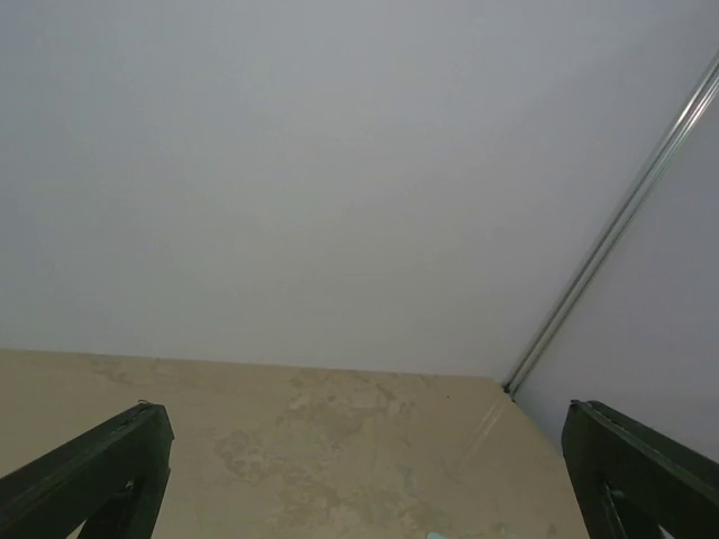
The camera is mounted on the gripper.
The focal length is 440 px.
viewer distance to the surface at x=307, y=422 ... 678 millimeters
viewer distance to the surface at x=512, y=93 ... 663 millimeters
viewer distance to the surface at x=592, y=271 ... 924 millimeters
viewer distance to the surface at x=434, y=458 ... 716 millimeters
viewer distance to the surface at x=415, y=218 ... 719 millimeters
